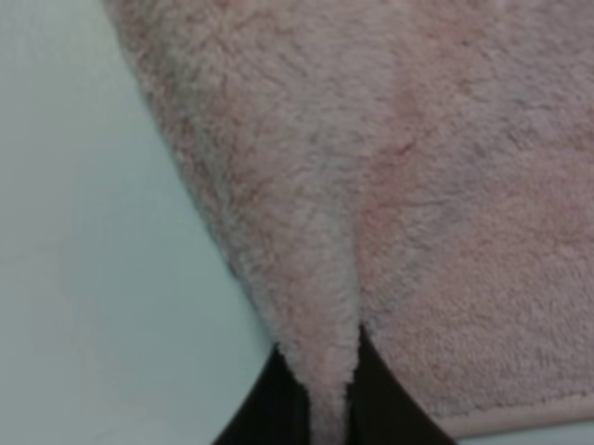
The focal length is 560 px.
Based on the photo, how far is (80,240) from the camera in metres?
0.114

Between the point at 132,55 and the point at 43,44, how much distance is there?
17 mm

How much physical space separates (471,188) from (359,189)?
0.024 m

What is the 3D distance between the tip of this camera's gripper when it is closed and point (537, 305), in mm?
49

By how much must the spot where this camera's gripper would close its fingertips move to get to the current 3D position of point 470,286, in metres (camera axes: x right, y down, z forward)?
(0.033, -0.018, 0.000)

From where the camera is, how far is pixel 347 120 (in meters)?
0.117

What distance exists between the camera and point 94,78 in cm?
11.2

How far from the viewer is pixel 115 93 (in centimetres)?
11.3

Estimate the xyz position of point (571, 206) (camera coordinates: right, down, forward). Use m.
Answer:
(0.059, -0.004, 0.121)

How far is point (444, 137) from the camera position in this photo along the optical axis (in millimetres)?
117

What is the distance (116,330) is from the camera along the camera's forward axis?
0.116 metres

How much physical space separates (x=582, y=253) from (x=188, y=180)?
3.36 inches

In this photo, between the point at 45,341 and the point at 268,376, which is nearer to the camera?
the point at 268,376

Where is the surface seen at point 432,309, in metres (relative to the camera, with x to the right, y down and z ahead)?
(0.029, 0.018, 0.119)

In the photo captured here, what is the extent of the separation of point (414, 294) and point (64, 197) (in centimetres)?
7.5

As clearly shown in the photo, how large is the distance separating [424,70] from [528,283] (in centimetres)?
5.0

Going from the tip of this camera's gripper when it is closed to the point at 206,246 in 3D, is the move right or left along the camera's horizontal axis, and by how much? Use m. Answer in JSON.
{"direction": "left", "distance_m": 0.023}

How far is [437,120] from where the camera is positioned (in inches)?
4.61

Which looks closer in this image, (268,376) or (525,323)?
(268,376)

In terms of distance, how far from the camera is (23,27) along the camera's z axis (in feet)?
0.358

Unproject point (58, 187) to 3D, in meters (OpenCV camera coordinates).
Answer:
(-0.047, -0.007, 0.113)

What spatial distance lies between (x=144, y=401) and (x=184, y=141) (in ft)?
0.180

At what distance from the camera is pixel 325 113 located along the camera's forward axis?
0.117m
